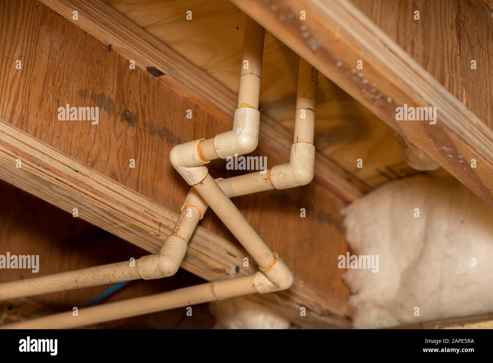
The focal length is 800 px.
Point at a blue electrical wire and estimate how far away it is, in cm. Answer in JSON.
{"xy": [107, 293], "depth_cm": 114.5}
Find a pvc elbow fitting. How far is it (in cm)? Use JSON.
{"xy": [239, 134], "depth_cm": 70.3}
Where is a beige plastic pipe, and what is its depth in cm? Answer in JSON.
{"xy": [153, 303], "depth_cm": 83.4}
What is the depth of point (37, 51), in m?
0.73
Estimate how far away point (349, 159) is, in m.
0.96
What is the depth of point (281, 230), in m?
0.93
